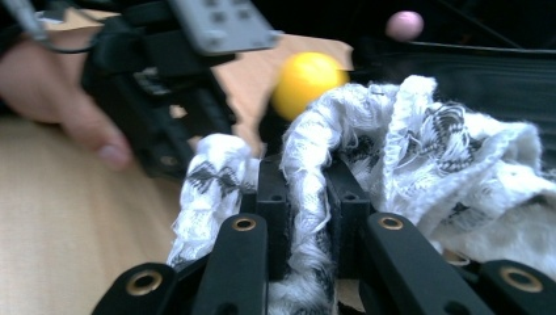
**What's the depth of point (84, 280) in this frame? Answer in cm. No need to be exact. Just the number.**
17

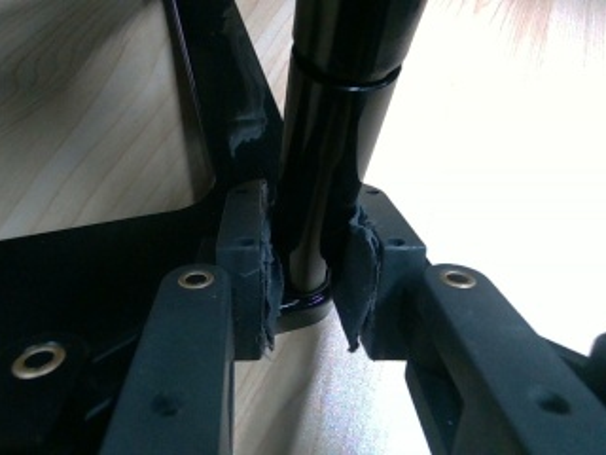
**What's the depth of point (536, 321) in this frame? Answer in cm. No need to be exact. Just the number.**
13

